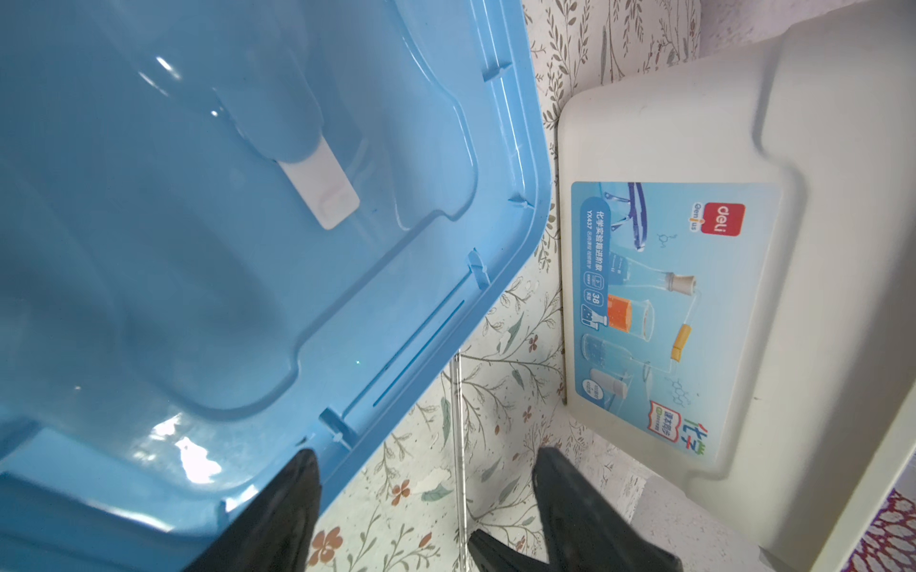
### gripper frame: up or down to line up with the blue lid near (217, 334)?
up

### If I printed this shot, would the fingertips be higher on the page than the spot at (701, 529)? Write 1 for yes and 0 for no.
1

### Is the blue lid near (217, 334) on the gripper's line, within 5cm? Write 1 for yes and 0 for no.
0

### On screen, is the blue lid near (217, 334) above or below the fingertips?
above

